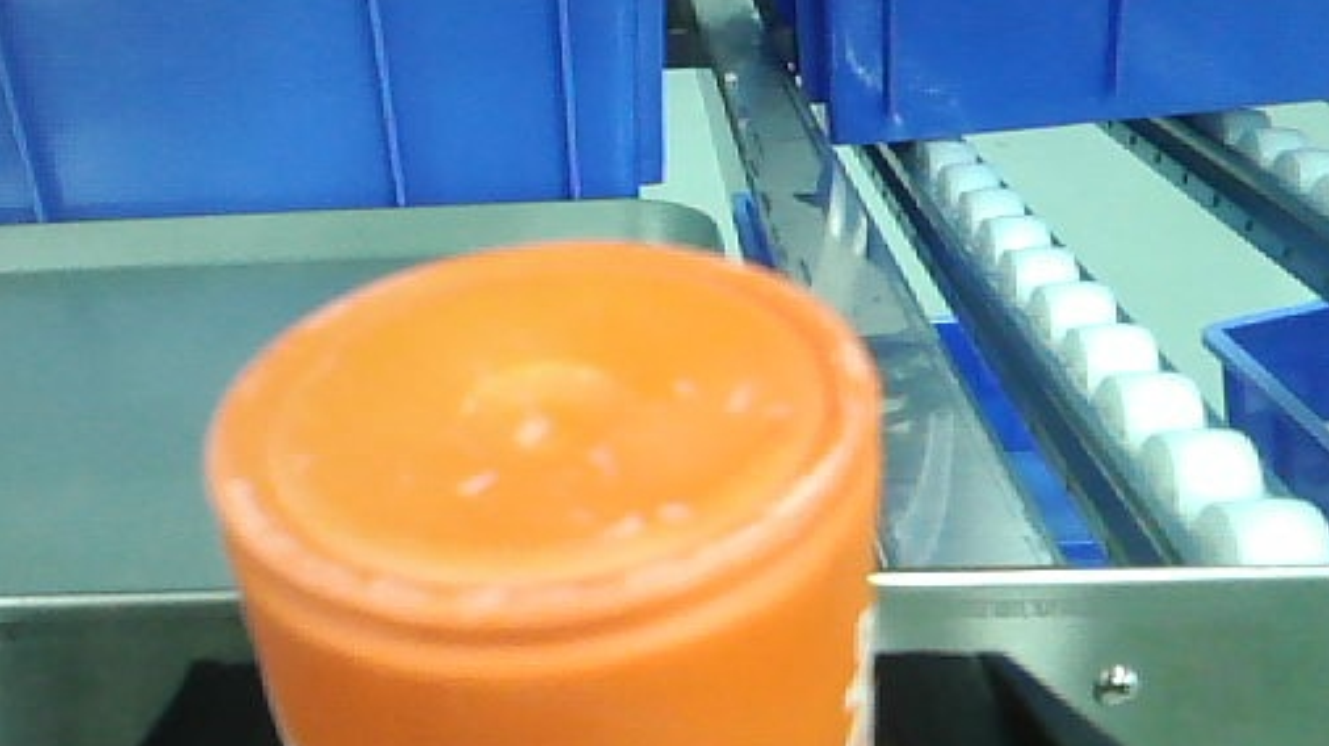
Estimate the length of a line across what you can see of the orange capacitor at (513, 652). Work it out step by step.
Real size ≈ 3.9 cm
Edges: (256, 652), (870, 652)
Size in pixels = 870 − 256 = 614 px
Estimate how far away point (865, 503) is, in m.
0.079
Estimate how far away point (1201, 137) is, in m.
0.644
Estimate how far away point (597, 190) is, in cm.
49.4
